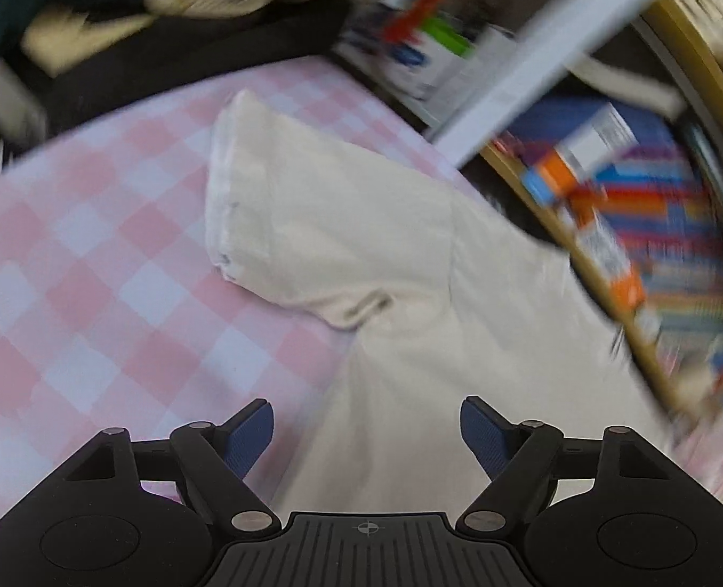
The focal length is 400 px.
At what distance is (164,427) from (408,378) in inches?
5.72

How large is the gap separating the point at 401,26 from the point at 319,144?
0.668 ft

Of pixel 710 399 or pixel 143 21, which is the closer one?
pixel 143 21

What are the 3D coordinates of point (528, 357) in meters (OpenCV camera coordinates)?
(0.148, 0.056, 0.334)

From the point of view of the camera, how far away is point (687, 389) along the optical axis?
0.509 meters

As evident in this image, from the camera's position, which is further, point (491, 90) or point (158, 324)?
point (491, 90)

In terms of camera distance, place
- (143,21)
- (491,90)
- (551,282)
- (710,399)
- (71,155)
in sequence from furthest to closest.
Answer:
(710,399) → (551,282) → (491,90) → (143,21) → (71,155)

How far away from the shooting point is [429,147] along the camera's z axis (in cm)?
42.3

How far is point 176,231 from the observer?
198 millimetres

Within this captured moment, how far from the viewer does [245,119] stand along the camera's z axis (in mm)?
255

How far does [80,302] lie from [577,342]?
45.2 centimetres

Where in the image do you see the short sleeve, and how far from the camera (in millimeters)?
(316, 224), 260 millimeters

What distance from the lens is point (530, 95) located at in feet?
1.148

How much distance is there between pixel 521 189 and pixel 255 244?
1.118 feet

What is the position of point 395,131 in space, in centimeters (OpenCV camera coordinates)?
(3.4, -17.0, 39.6)

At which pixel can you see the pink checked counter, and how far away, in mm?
(76, 283), 153 mm

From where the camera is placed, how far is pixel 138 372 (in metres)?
0.154

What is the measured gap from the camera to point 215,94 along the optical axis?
267 mm

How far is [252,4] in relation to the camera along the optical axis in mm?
268
